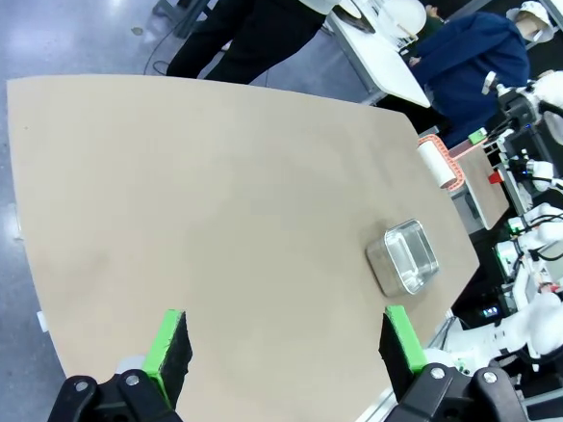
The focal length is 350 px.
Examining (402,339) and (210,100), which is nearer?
(402,339)

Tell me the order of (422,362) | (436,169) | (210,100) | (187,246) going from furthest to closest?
(436,169) > (210,100) > (187,246) > (422,362)

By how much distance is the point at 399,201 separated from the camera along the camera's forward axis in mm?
831

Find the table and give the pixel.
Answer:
(215, 205)

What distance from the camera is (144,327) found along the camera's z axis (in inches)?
13.00

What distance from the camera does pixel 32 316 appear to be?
0.855m

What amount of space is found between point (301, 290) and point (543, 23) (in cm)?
184.9

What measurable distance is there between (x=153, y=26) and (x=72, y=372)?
1.979m

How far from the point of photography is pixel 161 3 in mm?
1663

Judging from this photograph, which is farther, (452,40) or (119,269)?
(452,40)

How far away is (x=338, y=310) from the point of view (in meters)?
0.525

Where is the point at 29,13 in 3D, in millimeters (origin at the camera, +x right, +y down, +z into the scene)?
(-1244, -988, 1201)

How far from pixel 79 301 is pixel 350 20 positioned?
1418mm

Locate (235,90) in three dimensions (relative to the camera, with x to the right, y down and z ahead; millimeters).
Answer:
(-82, -216, 597)

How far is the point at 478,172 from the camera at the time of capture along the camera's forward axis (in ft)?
7.147

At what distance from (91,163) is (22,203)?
0.326 ft

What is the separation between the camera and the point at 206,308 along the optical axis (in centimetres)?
38.6

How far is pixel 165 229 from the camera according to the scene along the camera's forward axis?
15.61 inches

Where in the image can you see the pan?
(396,258)
